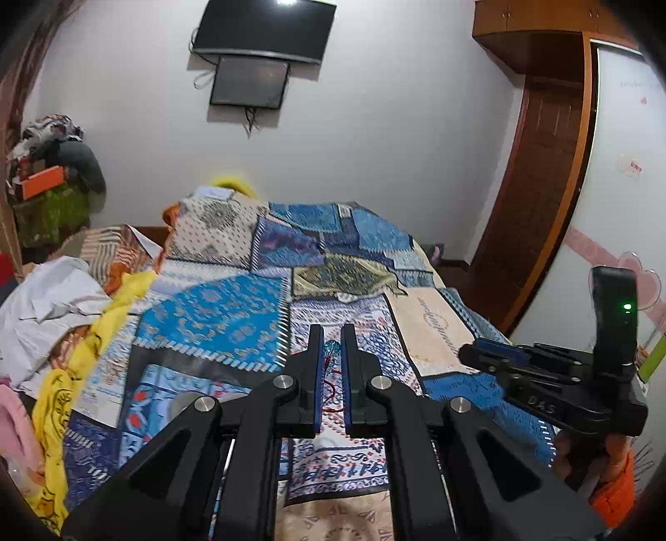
Q: Estimate depth: pixel (493, 98). (Unit: metres) Digits only.
A: 1.447
Q: For this image, determine the depth of pixel (157, 150). (Unit: metres) Digits only.
A: 1.097
Q: In this picture, how far from the camera is pixel (528, 312)? (Unit: metres) Digits only.
A: 1.072
Q: I'm trying to tell which is farther from the camera, pixel (451, 465) or pixel (125, 222).
A: pixel (125, 222)
Q: I need to know which of pixel (342, 69) and pixel (400, 299) is farther from the camera.
A: pixel (342, 69)
Q: Kindly provide the distance between pixel (493, 98) and pixel (451, 465). (Unit: metres) Digits only.
A: 2.385
